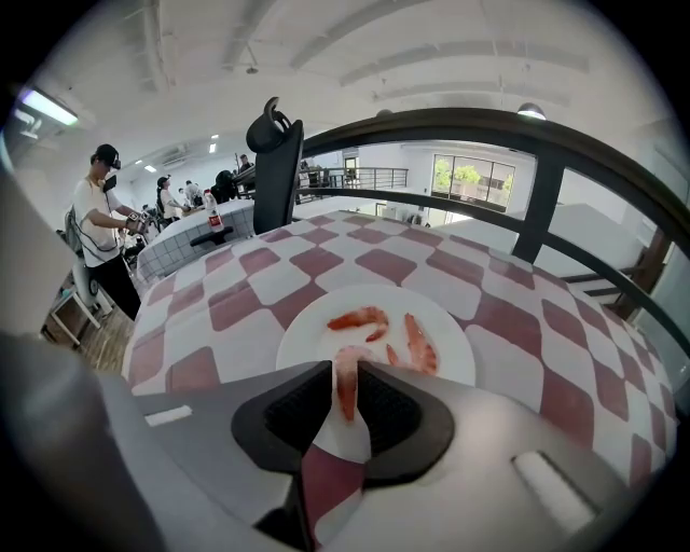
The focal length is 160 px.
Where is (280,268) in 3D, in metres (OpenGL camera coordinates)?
(-0.101, 0.018, -0.245)

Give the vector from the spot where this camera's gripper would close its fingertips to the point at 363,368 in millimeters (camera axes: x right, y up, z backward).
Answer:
(18, 1, 17)

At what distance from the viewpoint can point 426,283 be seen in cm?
19.2

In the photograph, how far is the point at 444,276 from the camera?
0.200 m

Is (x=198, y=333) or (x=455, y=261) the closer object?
(x=198, y=333)

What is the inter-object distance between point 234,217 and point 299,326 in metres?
0.993

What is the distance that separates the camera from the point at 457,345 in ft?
0.367

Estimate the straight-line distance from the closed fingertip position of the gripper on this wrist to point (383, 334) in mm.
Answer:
49

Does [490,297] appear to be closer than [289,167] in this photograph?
Yes

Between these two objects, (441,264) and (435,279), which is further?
(441,264)

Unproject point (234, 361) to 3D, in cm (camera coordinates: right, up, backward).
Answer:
(-10.1, -7.4, -12.3)

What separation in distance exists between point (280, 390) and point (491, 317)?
0.199 m

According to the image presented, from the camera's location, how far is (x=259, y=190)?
0.684m

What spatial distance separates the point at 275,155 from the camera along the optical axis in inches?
20.01

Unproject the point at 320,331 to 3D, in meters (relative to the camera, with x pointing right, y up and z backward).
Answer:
(-0.022, -0.045, -0.141)

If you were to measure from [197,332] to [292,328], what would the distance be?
126 mm

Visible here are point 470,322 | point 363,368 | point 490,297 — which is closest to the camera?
point 363,368

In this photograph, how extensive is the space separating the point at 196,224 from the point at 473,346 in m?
1.154

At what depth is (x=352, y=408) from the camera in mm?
96

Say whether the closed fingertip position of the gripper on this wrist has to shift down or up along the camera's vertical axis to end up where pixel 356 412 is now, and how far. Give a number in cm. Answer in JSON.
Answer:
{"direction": "down", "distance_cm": 3.9}

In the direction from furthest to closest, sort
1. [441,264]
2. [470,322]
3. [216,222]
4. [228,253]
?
[216,222]
[228,253]
[441,264]
[470,322]

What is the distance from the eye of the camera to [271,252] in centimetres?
29.5

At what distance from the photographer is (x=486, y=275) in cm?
19.4

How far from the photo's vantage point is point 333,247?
293 mm

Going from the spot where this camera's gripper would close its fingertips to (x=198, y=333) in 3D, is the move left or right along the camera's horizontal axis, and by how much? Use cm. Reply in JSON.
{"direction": "left", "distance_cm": 16.2}

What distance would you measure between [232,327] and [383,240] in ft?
0.904

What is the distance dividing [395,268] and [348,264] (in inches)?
2.65
